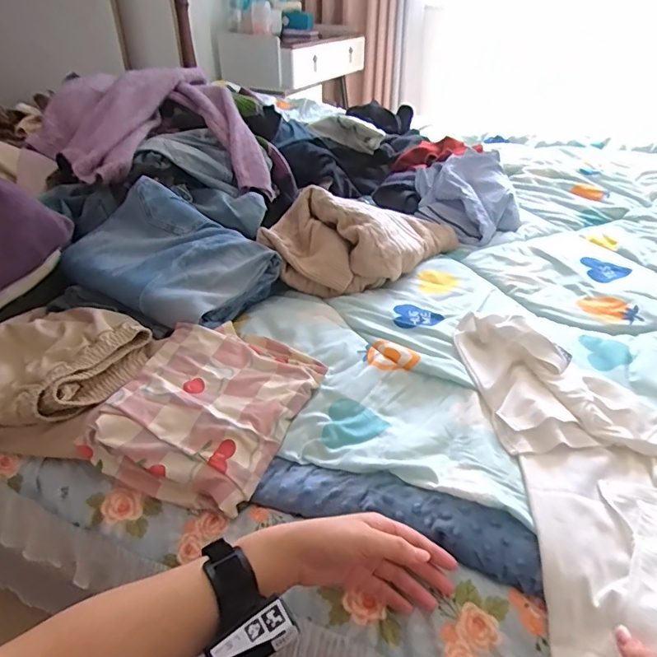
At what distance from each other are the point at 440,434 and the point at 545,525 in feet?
0.518

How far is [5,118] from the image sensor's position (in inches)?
41.89

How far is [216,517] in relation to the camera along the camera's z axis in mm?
557

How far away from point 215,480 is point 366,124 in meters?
1.108

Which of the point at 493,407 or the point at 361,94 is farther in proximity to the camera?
the point at 361,94

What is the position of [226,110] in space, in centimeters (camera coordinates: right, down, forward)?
(-20.8, -44.7, 101.6)

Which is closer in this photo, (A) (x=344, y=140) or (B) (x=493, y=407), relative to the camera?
(B) (x=493, y=407)

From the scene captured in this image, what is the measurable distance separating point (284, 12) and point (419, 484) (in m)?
2.005

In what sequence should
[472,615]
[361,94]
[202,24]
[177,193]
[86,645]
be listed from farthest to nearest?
[361,94] > [202,24] > [177,193] > [472,615] > [86,645]

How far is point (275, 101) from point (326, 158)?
680 mm

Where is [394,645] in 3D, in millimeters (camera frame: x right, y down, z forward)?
(61, 291, 456)

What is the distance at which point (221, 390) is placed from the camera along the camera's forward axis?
64.8 cm

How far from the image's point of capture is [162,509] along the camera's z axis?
0.568m

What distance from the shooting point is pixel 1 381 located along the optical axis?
2.078 feet

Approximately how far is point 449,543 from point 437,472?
79mm

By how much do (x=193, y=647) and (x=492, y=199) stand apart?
3.313 feet

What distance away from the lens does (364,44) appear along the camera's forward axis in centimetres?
236.4

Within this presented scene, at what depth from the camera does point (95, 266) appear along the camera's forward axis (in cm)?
79.9

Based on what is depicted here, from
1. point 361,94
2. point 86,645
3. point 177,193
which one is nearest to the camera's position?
point 86,645

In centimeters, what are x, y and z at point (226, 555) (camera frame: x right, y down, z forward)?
(-8.6, 19.2, 41.9)

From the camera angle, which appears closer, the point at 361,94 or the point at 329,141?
the point at 329,141

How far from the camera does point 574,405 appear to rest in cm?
60.7

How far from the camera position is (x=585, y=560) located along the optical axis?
46.2 cm
